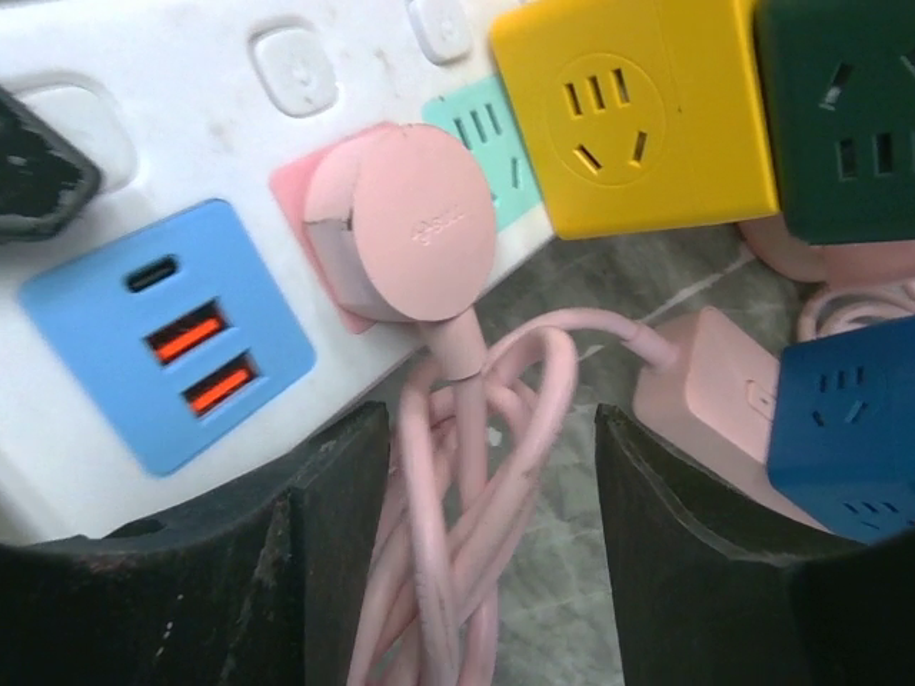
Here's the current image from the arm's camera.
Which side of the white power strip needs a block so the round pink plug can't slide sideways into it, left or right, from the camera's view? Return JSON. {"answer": "right"}
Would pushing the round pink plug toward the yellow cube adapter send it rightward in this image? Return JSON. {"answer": "yes"}
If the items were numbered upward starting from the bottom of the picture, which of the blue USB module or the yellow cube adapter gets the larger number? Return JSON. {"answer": "the yellow cube adapter"}
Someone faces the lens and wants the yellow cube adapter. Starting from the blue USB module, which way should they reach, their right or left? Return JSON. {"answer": "left"}
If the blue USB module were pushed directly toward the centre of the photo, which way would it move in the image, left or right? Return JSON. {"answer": "right"}
